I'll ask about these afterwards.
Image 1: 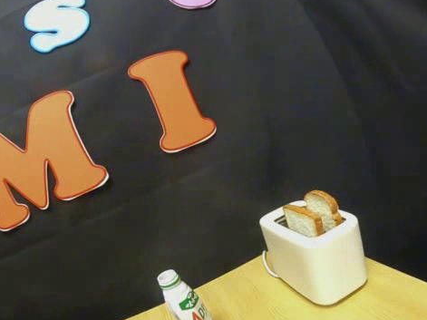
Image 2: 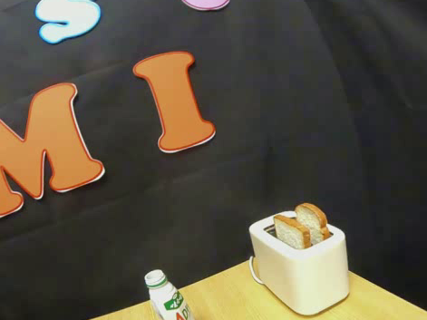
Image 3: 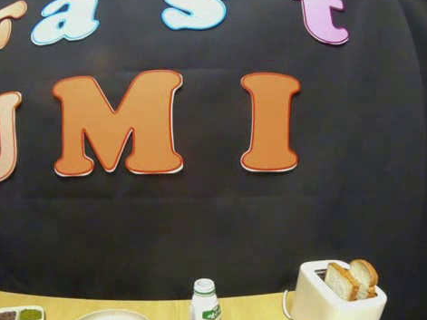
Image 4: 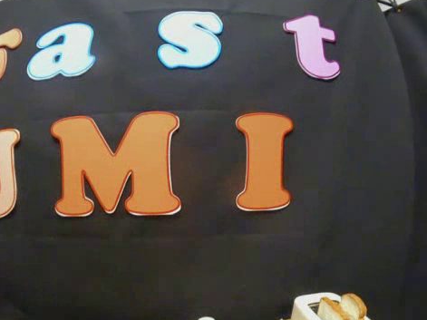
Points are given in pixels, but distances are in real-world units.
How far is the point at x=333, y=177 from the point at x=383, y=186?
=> about 19.2 cm
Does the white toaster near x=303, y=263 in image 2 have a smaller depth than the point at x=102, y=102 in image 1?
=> yes
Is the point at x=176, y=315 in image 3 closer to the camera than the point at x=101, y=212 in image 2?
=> yes
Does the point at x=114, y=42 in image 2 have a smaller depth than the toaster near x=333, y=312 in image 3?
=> no
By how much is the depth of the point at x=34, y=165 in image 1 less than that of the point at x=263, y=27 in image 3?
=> 10.3 cm
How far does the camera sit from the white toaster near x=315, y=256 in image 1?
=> about 39.4 cm
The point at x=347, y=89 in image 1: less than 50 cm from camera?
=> no
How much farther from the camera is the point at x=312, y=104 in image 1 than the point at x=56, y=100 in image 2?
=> 17.3 cm
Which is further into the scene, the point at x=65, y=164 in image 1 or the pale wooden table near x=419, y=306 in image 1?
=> the point at x=65, y=164 in image 1
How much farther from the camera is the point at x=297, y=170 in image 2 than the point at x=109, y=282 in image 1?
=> 15.1 cm
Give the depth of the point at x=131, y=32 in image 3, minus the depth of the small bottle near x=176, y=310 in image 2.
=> 32.1 cm
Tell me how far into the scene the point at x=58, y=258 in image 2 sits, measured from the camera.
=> about 68.1 cm
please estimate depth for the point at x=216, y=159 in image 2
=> about 79.5 cm
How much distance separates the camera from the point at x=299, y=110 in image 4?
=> about 82.4 cm
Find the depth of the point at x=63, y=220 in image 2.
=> about 68.3 cm
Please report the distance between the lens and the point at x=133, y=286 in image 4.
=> about 75.1 cm
